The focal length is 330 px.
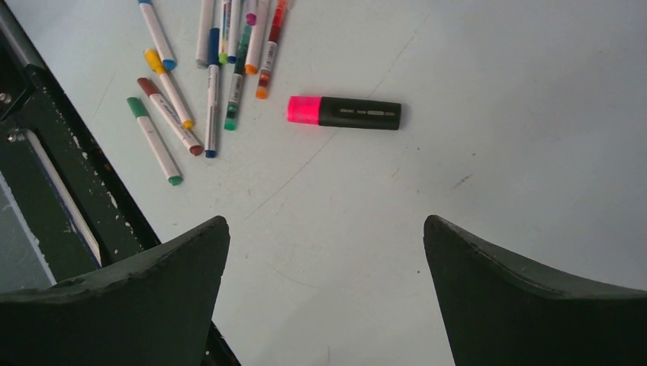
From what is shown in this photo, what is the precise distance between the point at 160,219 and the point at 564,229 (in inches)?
15.01

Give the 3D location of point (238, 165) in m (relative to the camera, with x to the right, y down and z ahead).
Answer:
(-0.090, -0.018, 0.337)

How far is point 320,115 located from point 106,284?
24.5 centimetres

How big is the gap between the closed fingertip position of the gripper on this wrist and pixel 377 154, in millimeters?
162

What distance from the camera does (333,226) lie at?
0.303 metres

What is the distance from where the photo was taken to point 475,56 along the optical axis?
0.930 feet

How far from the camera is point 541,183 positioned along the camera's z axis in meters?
0.259

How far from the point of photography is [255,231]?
0.325 meters

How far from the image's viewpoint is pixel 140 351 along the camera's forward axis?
8.0 centimetres

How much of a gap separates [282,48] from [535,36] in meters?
0.230

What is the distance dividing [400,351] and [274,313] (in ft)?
0.391

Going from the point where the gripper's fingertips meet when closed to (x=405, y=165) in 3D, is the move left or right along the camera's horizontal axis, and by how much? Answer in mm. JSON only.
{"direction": "right", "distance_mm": 70}

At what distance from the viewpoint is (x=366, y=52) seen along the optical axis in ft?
1.021

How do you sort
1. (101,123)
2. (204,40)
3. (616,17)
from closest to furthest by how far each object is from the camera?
(616,17)
(204,40)
(101,123)

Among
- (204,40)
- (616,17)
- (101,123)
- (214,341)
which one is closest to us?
(616,17)

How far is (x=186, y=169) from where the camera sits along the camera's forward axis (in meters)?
0.355

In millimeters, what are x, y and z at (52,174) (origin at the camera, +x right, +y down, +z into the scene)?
(-344, -11, 407)

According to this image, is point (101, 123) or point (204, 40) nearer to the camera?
point (204, 40)

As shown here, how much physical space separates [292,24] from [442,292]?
305 millimetres

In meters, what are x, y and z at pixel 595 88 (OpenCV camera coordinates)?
(0.212, -0.074, 0.255)

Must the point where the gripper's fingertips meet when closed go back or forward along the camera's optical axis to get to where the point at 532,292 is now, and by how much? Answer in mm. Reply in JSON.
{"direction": "back", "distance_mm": 80}

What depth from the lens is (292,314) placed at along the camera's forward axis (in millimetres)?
306

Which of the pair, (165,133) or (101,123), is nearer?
(165,133)

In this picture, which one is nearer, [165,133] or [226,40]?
[226,40]

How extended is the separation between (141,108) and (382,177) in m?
0.286

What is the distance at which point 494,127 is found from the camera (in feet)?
0.896

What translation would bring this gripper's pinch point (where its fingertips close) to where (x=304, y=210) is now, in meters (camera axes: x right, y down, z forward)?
(-0.021, 0.008, 0.164)
